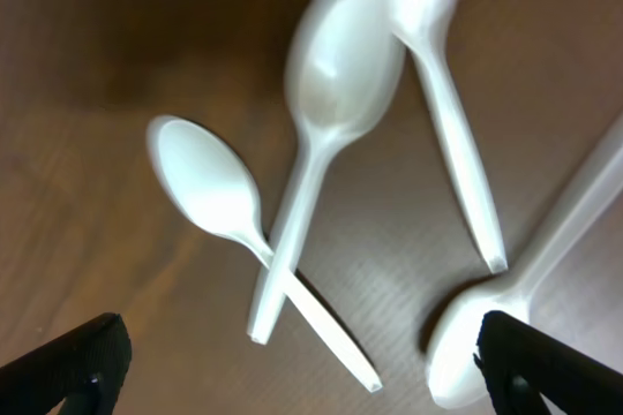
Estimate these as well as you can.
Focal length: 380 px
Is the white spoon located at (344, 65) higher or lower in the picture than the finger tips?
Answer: higher
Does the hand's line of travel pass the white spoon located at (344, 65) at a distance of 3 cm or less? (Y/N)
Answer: N
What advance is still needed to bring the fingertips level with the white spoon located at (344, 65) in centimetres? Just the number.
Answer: 9.0
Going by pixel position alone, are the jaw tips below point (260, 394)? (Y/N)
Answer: N
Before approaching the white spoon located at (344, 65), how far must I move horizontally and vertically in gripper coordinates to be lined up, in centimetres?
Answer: 1.9 to the right and 6.0 up
